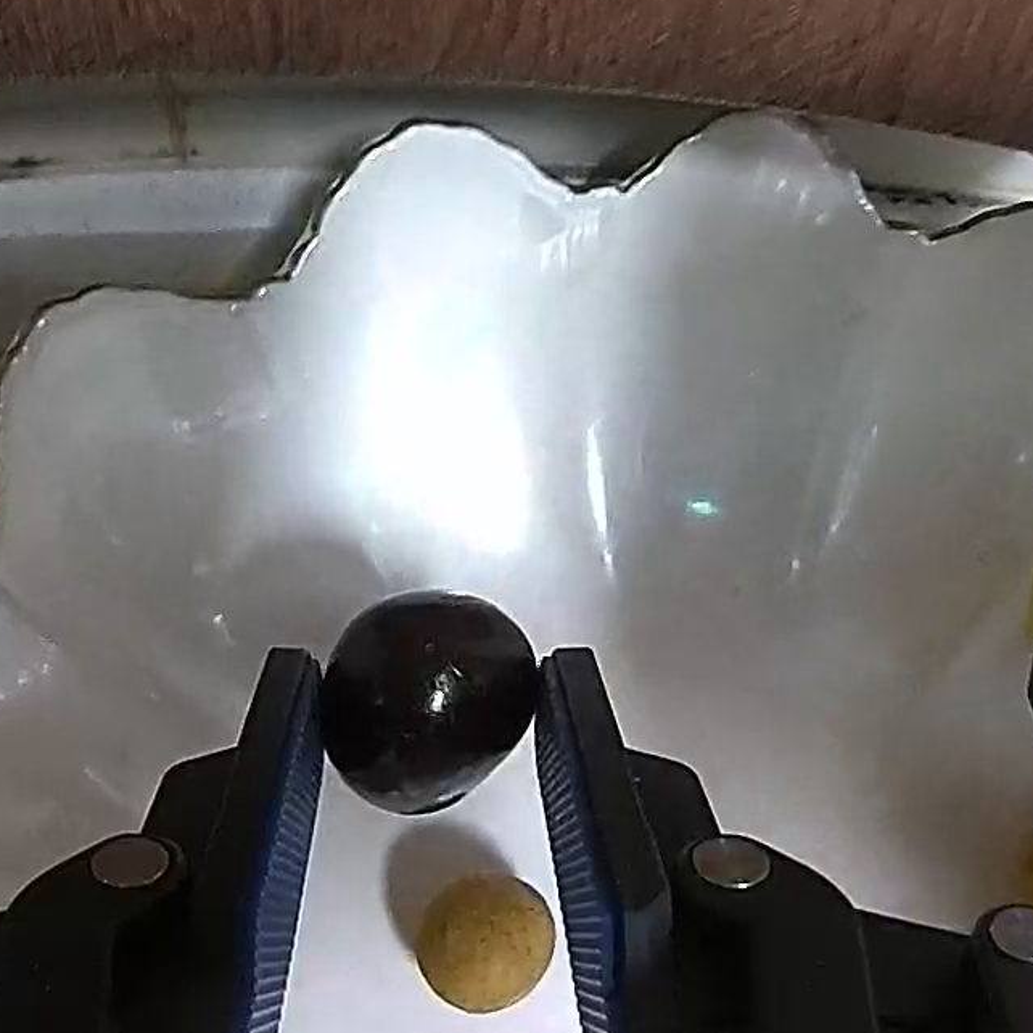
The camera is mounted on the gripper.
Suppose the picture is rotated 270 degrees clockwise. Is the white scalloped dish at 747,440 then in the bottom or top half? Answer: Top.
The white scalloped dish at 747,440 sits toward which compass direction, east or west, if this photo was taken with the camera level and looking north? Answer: East.
